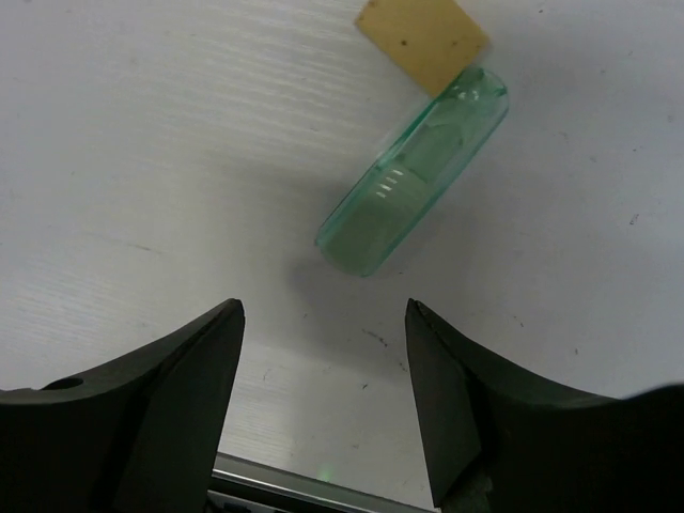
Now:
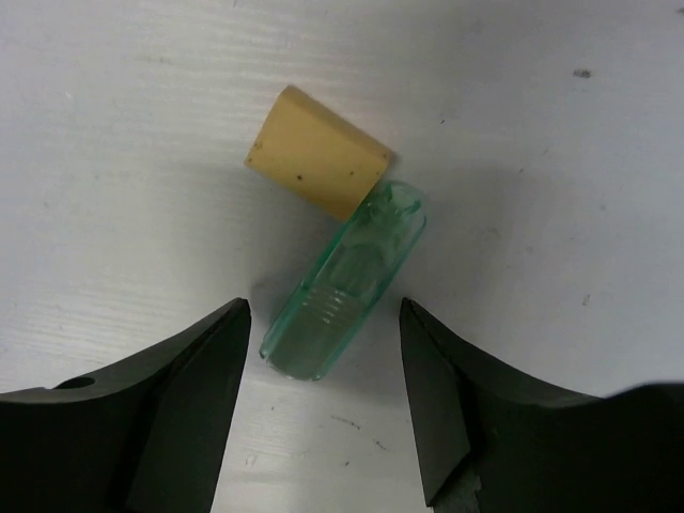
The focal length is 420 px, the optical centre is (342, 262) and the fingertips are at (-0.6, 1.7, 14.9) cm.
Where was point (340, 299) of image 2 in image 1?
[411, 182]
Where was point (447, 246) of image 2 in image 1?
[516, 145]
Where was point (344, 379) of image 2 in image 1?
[385, 287]
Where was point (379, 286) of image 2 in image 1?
[451, 174]
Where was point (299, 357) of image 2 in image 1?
[355, 246]
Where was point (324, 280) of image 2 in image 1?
[399, 161]
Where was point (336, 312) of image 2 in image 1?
[403, 196]
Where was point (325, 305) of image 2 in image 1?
[395, 187]
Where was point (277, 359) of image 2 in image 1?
[332, 247]
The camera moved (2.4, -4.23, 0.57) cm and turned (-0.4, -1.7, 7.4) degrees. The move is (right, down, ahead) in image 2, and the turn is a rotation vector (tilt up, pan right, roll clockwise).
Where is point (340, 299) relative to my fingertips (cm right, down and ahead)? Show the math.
Match in image 1: (411, 182)
Lens distortion: small
Corrected for the turn = (411, 182) rotated by (0.4, 1.7, -7.4) degrees = (413, 169)
Shift in y = 169 - 299 = -130 px
Pixels from centre = 169 - 262 = -93 px
Depth = (focal length * move down - pixels from centre * move ahead) / shift = (420 * (-4.23) - (-93) * 0.57) / (-130) = (-1776.6 - (-53.01)) / (-130) = -1723.59 / (-130) = 13.3 cm
Right of the camera = (x - centre x) * depth / focal length = (340 - 342) * 13.3 / 420 = -0.1 cm
Down from the camera = (y - centre y) * depth / focal length = (299 - 262) * 13.3 / 420 = 1.2 cm
From the fingertips = (right, down, depth) - fingertips = (-0.1, 1.2, 13.3) - (-0.6, 1.7, 14.9) = (0.5, -0.5, -1.6) cm
Between the fingers? maybe
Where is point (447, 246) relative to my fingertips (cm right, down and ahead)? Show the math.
Match in image 1: (516, 145)
Lens distortion: small
Corrected for the turn = (516, 145) rotated by (0.4, 1.7, -7.4) degrees = (514, 118)
Shift in y = 118 - 246 = -128 px
Pixels from centre = 118 - 262 = -144 px
Depth = (focal length * move down - pixels from centre * move ahead) / shift = (420 * (-4.23) - (-144) * 0.57) / (-128) = (-1776.6 - (-82.08)) / (-128) = -1694.52 / (-128) = 13.2 cm
Right of the camera = (x - centre x) * depth / focal length = (447 - 342) * 13.2 / 420 = 3.3 cm
Down from the camera = (y - centre y) * depth / focal length = (246 - 262) * 13.2 / 420 = -0.5 cm
From the fingertips = (right, down, depth) - fingertips = (3.3, -0.5, 13.2) - (-0.6, 1.7, 14.9) = (3.9, -2.2, -1.7) cm
Between the fingers? no
